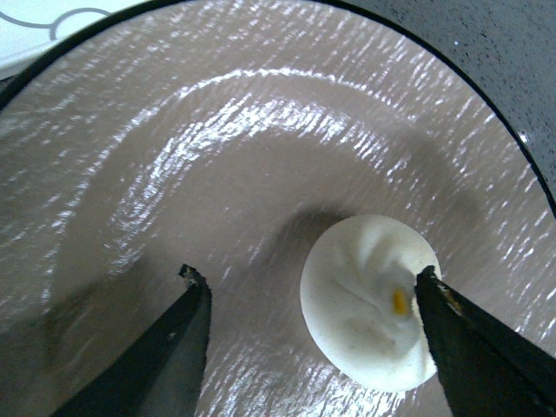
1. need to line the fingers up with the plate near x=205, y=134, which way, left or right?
left
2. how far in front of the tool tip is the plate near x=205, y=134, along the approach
roughly 3.9 centimeters
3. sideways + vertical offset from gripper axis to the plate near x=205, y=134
3.3 centimeters left / 3.3 centimeters up
